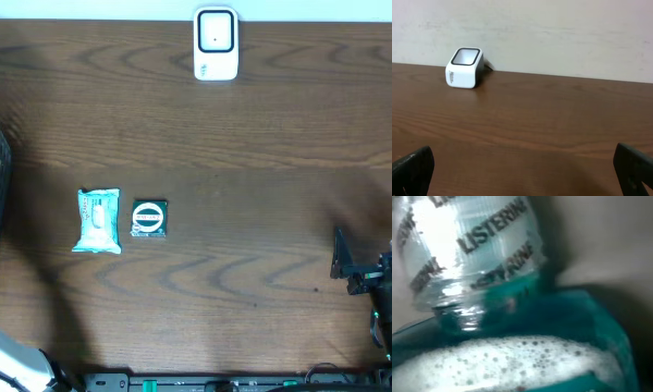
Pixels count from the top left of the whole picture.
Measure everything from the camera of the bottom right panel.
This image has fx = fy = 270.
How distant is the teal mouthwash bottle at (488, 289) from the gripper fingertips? About 4.2 centimeters
